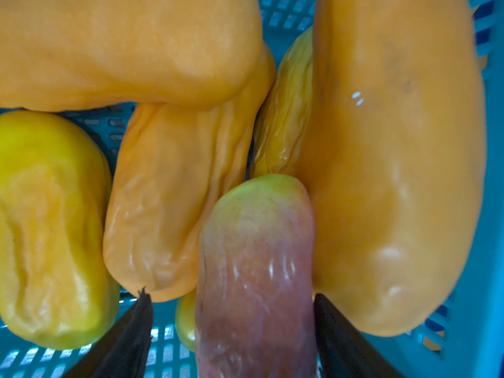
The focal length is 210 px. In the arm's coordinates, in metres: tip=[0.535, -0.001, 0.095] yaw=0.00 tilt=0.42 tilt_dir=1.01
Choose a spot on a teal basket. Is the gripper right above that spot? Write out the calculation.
Teal basket: pixel (458, 345)
Spot straight below the gripper: (234, 305)
Gap right in the image ≈ 0.112 m
Gap up in the image ≈ -0.025 m
Image right, in the arm's axes = (cos(yaw), sin(yaw)) = (cos(0.00), sin(0.00)) = (1.000, 0.000)
Image up, in the arm's axes = (-sin(yaw), cos(yaw)) = (0.000, 1.000)
Move = gap right · image right + gap up · image up = 0.112 · (1.000, 0.000) + (-0.025) · (0.000, 1.000) = (0.112, -0.025) m
New position = tip + move = (0.535, -0.001) + (0.112, -0.025) = (0.647, -0.026) m
Length of the move = √(0.112² + (-0.025)²) = 0.115 m
Lined up (within 0.02 m)? 0.115 ≥ 0.02, so no
